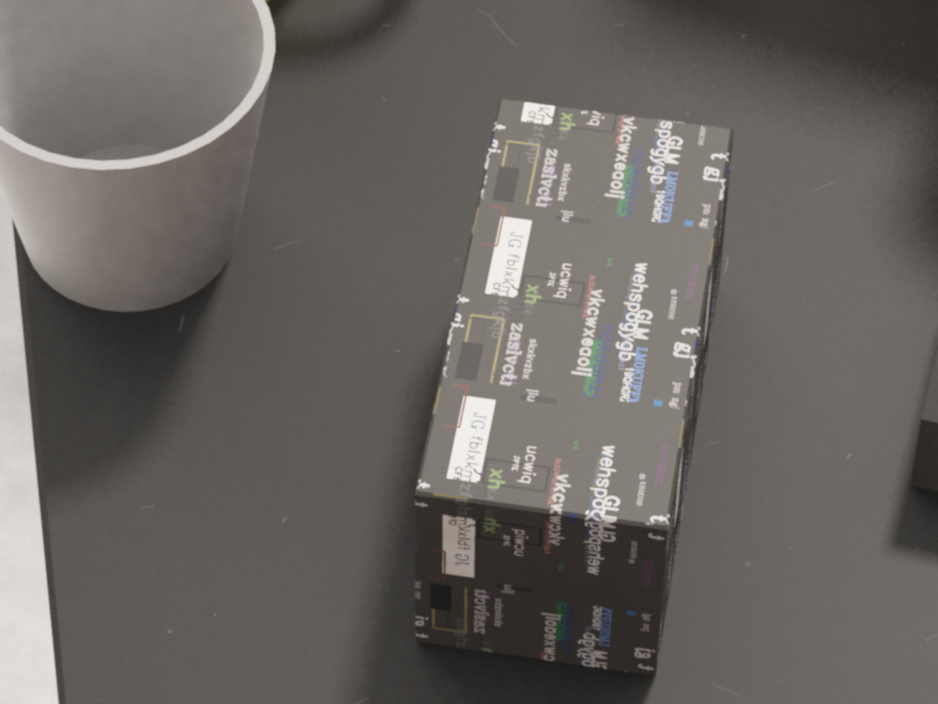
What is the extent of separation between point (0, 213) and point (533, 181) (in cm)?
126.8

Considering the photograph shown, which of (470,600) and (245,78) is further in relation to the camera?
(245,78)

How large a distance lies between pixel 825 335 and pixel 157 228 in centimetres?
18.6

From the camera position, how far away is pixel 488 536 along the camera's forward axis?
3.174 ft

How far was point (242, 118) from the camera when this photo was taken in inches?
40.17

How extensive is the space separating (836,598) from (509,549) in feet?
0.330

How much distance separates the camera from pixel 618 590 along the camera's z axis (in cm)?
97.7

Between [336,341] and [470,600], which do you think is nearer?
[470,600]

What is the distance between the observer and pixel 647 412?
38.31 inches

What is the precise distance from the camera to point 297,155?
1110mm

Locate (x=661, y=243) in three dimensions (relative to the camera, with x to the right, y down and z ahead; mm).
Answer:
(50, -28, 1006)

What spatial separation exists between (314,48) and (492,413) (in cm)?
19.9

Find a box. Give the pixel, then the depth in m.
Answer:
(571, 388), 0.977 m

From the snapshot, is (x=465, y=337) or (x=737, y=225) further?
(x=737, y=225)

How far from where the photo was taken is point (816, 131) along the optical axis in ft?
3.666

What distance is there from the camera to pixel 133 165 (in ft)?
3.309

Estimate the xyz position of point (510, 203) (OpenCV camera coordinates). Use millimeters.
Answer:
(11, -38, 1013)

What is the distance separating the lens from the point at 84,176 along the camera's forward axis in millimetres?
1012
